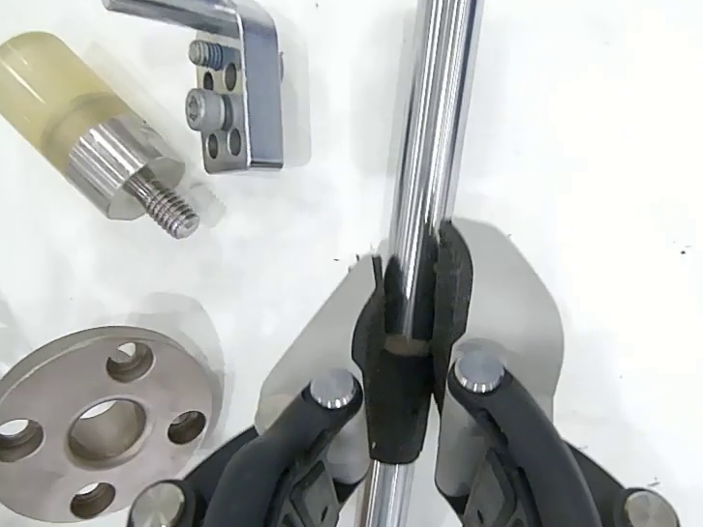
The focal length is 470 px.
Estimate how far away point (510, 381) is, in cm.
7.7
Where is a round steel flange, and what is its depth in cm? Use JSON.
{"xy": [90, 432], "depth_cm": 12.4}
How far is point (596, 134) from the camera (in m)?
0.125
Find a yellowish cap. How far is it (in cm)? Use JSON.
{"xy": [71, 115], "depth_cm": 11.4}
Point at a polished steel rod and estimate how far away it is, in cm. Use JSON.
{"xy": [443, 76], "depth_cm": 10.1}
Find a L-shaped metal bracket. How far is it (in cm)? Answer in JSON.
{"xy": [237, 76], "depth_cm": 11.1}
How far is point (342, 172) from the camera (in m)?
0.131
